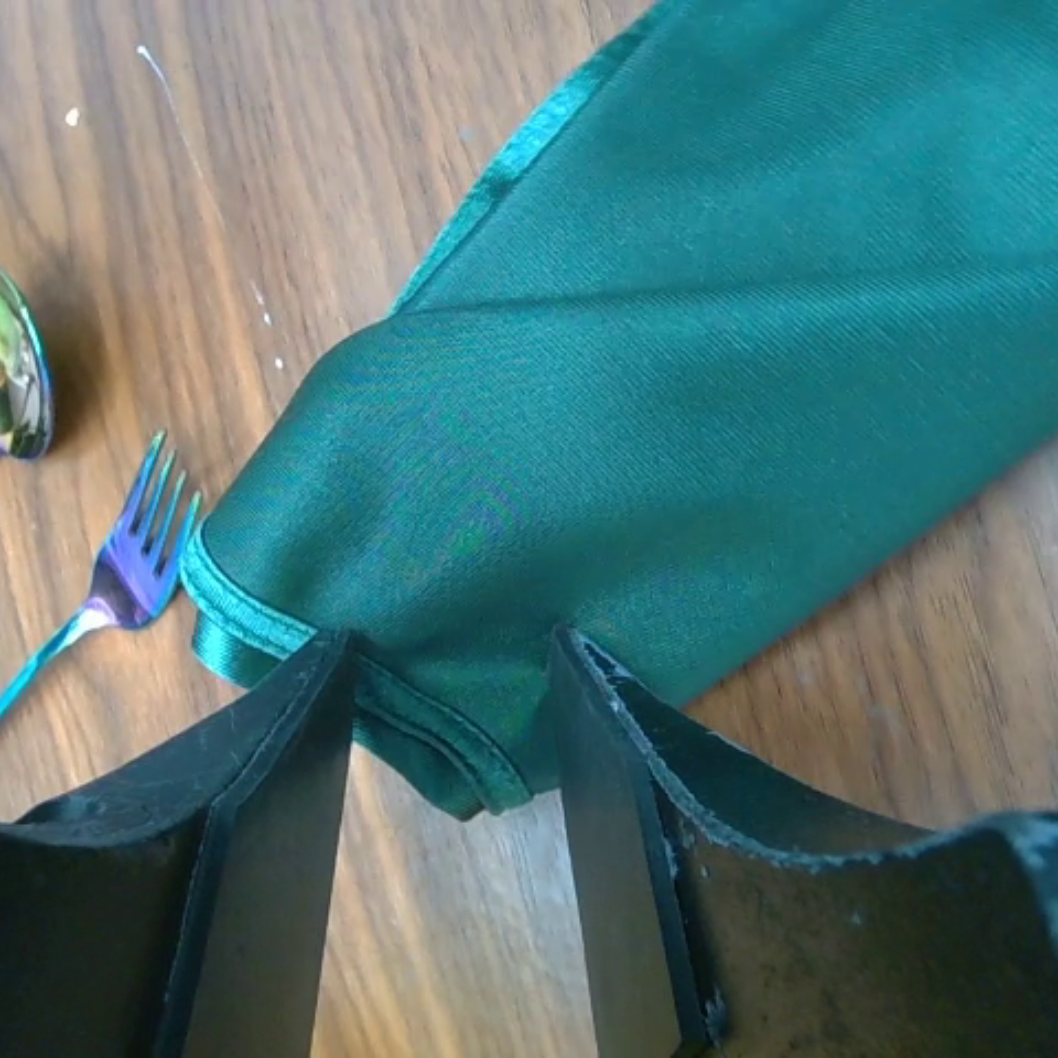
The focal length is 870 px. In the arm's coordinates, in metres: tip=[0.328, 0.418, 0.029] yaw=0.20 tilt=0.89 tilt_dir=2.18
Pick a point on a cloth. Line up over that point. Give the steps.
Cloth: at (805, 258)
Going straight down, the gripper lands at: (450, 647)
Error right in the picture ≈ 0.056 m
Error up in the picture ≈ 0.059 m
Picture right, in the arm's axes = (cos(yaw), sin(yaw)) = (cos(0.20), sin(0.20)) = (0.980, 0.199)
Picture up, in the arm's axes = (-sin(yaw), cos(yaw)) = (-0.199, 0.980)
Move = error right × picture right + error up × picture up = 0.056 × (0.980, 0.199) + 0.059 × (-0.199, 0.980) = (0.043, 0.069) m
New position = tip + move = (0.328, 0.418) + (0.043, 0.069) = (0.371, 0.487) m
Length of the move = √(0.043² + 0.069²) = 0.081 m
Lined up already (within 0.02 m)? 0.081 ≥ 0.02, so no
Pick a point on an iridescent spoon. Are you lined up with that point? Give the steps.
Iridescent spoon: at (12, 358)
Going straight down, the gripper lands at: (450, 647)
Error right in the picture ≈ -0.115 m
Error up in the picture ≈ 0.056 m
Picture right, in the arm's axes = (cos(yaw), sin(yaw)) = (cos(0.20), sin(0.20)) = (0.980, 0.199)
Picture up, in the arm's axes = (-sin(yaw), cos(yaw)) = (-0.199, 0.980)
Move = error right × picture right + error up × picture up = -0.115 × (0.980, 0.199) + 0.056 × (-0.199, 0.980) = (-0.124, 0.032) m
New position = tip + move = (0.328, 0.418) + (-0.124, 0.032) = (0.204, 0.450) m
Length of the move = √((-0.124)² + 0.032²) = 0.128 m
Lined up (within 0.02 m)? 0.128 ≥ 0.02, so no
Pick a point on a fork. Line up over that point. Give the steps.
Fork: at (135, 571)
Going straight down, the gripper lands at: (450, 647)
Error right in the picture ≈ -0.089 m
Error up in the picture ≈ 0.007 m
Picture right, in the arm's axes = (cos(yaw), sin(yaw)) = (cos(0.20), sin(0.20)) = (0.980, 0.199)
Picture up, in the arm's axes = (-sin(yaw), cos(yaw)) = (-0.199, 0.980)
Move = error right × picture right + error up × picture up = -0.089 × (0.980, 0.199) + 0.007 × (-0.199, 0.980) = (-0.089, -0.011) m
New position = tip + move = (0.328, 0.418) + (-0.089, -0.011) = (0.239, 0.407) m
Length of the move = √((-0.089)² + (-0.011)²) = 0.090 m
Lined up already (within 0.02 m)? 0.090 ≥ 0.02, so no
